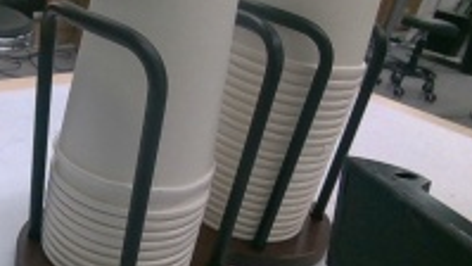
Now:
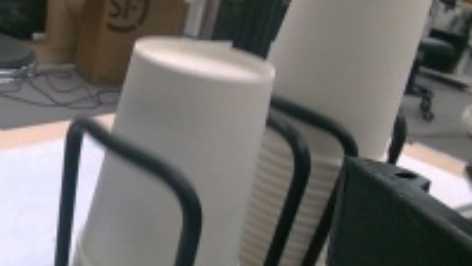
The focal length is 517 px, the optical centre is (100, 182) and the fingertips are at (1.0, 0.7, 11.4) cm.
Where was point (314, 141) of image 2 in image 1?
[288, 41]
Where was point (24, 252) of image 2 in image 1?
[8, 177]
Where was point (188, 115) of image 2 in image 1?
out of view
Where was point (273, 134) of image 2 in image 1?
[247, 32]
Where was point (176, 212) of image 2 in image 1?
[142, 79]
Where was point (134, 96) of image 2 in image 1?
out of view
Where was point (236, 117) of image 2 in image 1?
out of view
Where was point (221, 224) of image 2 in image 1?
[191, 110]
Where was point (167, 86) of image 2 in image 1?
out of view
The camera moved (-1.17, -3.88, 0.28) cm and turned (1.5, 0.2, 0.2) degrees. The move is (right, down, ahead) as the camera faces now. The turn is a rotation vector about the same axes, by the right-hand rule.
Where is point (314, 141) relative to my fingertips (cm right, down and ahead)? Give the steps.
Match in image 1: (288, 41)
Lens distortion: small
With the camera's turn undone = (288, 41) rotated by (-1.5, -0.2, -0.2) degrees = (284, 55)
Disparity in y = 55 - 141 = -86 px
Pixels from centre = 55 - 182 = -127 px
Depth = (focal length · move down - pixels from centre · move ahead) / disparity = (517 · (-3.88) - (-127) · 0.28) / (-86) = (-2005.96 - (-35.56)) / (-86) = -1970.4 / (-86) = 22.9 cm
Right of the camera = (x - centre x) · depth / focal length = (314 - 100) · 22.9 / 517 = 9.5 cm
Down from the camera = (y - centre y) · depth / focal length = (141 - 182) · 22.9 / 517 = -1.8 cm
From the fingertips = (right, down, depth) - fingertips = (9.5, -1.8, 22.9) - (1.0, 0.7, 11.4) = (8.5, -2.5, 11.5) cm
Between the fingers? no
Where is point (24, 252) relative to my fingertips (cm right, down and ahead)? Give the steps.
Match in image 1: (8, 177)
Lens distortion: small
With the camera's turn undone = (8, 177) rotated by (-1.5, -0.2, -0.2) degrees = (6, 191)
Disparity in y = 191 - 252 = -61 px
Pixels from centre = 191 - 182 = 9 px
Depth = (focal length · move down - pixels from centre · move ahead) / disparity = (517 · (-3.88) - 9 · 0.28) / (-61) = (-2005.96 - 2.52) / (-61) = -2008.48 / (-61) = 32.9 cm
Right of the camera = (x - centre x) · depth / focal length = (24 - 100) · 32.9 / 517 = -4.8 cm
Down from the camera = (y - centre y) · depth / focal length = (252 - 182) · 32.9 / 517 = 4.5 cm
From the fingertips = (right, down, depth) - fingertips = (-4.8, 4.5, 32.9) - (1.0, 0.7, 11.4) = (-5.8, 3.8, 21.5) cm
Between the fingers? no
